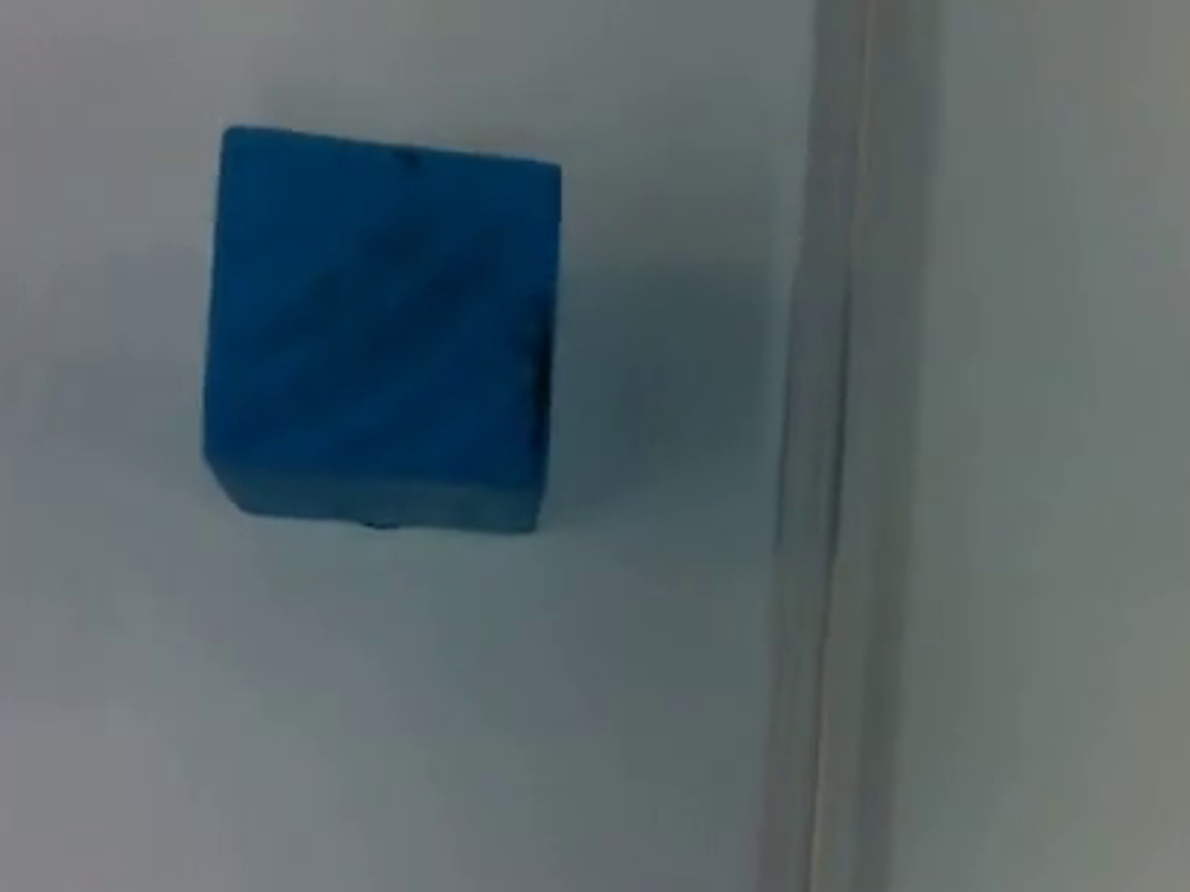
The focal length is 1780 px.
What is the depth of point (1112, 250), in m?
0.344
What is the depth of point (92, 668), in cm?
30.2
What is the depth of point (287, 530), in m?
0.310
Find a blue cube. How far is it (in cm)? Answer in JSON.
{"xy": [387, 276], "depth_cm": 26.9}
